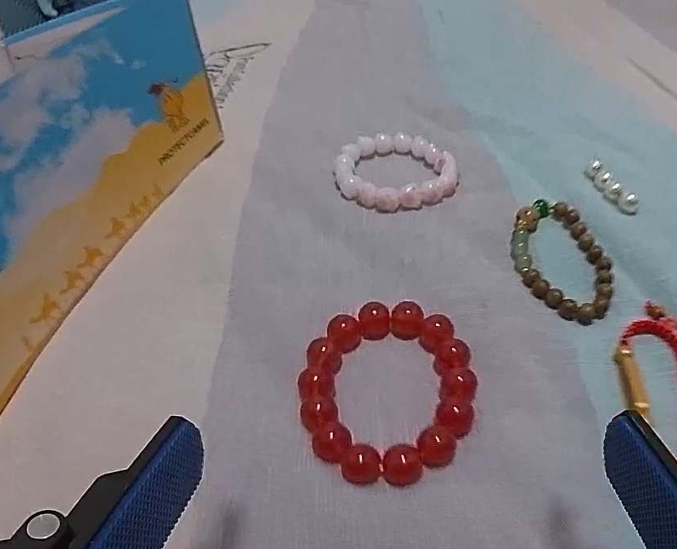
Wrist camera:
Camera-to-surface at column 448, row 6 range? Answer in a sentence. The surface at column 448, row 6 sits about 56.7 cm away.
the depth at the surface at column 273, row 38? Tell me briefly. 54.7 cm, roughly.
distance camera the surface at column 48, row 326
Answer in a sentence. The depth is 22.1 cm.
